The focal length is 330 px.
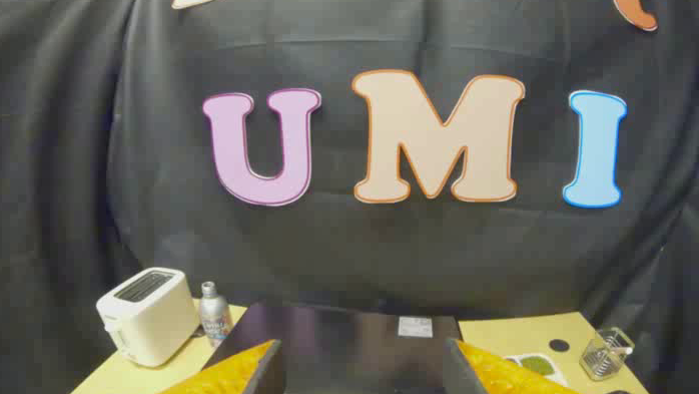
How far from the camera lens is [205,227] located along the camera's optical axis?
2.546 feet

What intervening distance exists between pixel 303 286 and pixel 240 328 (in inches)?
13.94

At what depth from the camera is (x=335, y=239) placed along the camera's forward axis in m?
0.72

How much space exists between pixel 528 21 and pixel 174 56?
85.2cm

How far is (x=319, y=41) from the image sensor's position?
0.63 meters

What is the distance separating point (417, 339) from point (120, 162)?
0.91 meters

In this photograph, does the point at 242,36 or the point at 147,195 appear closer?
the point at 242,36

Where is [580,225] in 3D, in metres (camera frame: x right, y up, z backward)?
(0.532, -0.069, -0.622)

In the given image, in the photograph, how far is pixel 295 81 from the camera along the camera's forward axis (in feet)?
2.16

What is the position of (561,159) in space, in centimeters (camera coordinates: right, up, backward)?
(45.7, 10.0, -60.4)

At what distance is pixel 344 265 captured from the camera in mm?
734

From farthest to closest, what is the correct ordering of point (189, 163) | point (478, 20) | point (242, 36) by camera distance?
point (189, 163), point (242, 36), point (478, 20)

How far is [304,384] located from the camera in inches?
12.25

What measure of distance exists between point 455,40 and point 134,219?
97.7 centimetres

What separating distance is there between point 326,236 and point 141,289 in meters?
0.43

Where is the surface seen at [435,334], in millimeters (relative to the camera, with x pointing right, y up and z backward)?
(116, -217, -403)

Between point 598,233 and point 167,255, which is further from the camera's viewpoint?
point 167,255

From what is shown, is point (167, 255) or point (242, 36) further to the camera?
point (167, 255)

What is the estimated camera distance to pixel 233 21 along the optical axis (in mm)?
644

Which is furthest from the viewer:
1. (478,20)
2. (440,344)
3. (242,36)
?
(242,36)

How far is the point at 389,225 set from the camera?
69.8 cm

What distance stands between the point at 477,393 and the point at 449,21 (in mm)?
717

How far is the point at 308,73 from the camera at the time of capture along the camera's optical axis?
2.134 ft
